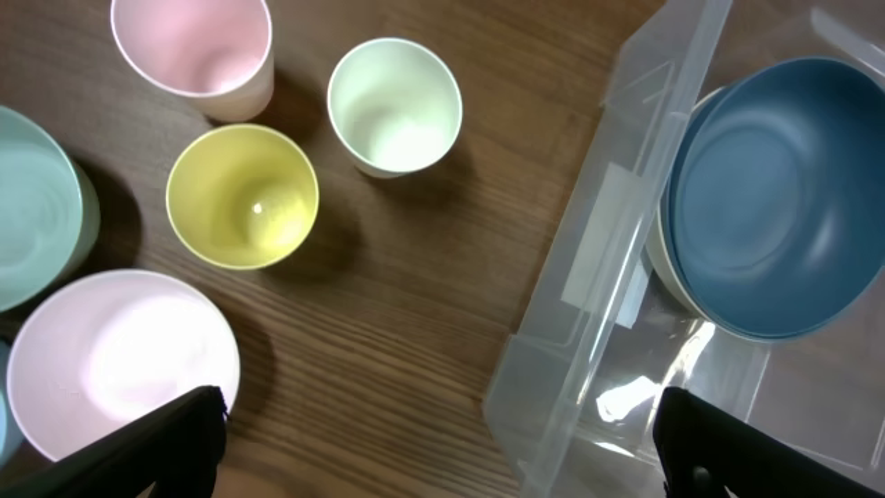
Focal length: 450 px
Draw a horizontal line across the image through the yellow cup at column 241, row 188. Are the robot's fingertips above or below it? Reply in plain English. In the image, the robot's fingertips are below the yellow cup at column 241, row 188.
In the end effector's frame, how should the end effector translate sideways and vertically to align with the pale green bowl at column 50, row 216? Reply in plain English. Aligning the claw with the pale green bowl at column 50, row 216 in gripper coordinates takes 25.3 cm to the left and 3.5 cm down.
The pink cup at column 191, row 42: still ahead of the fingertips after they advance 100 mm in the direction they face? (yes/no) yes
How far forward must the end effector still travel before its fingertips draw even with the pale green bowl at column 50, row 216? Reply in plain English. The remaining forward travel before the fingers are even with the pale green bowl at column 50, row 216 is 19.6 cm.
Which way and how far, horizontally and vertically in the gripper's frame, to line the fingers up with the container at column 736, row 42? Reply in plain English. Aligning the claw with the container at column 736, row 42 in the gripper's frame takes 23.8 cm to the right and 6.5 cm up.
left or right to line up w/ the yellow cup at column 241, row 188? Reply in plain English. With the gripper as reference, the yellow cup at column 241, row 188 sits to the left.
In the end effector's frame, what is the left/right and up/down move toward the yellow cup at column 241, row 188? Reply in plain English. In the gripper frame, pointing the fingers straight at the yellow cup at column 241, row 188 calls for a shift of 13.7 cm to the left and 2.4 cm down.
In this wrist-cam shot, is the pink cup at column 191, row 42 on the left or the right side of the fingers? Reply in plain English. With the gripper as reference, the pink cup at column 191, row 42 sits to the left.
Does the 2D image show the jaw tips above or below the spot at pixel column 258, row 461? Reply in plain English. In the 2D image, the jaw tips are above the spot at pixel column 258, row 461.
